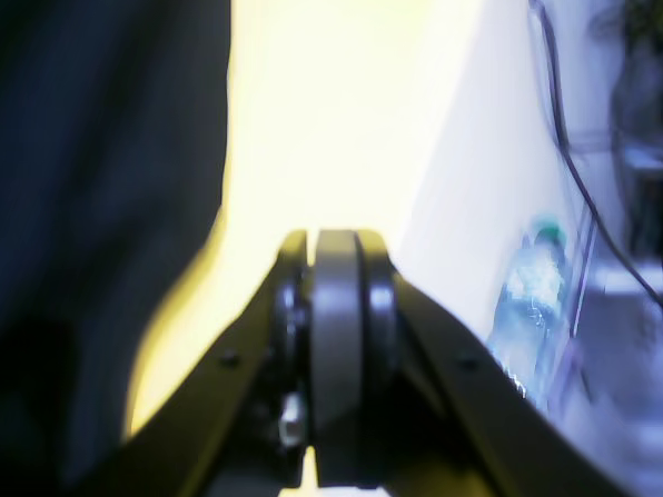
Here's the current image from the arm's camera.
the point at (206, 25) depth ... 28 centimetres.
the point at (124, 192) depth ... 25 centimetres.
the point at (353, 38) depth ... 37 centimetres.
the point at (349, 276) depth ... 10 centimetres.
the point at (566, 88) depth ... 76 centimetres.
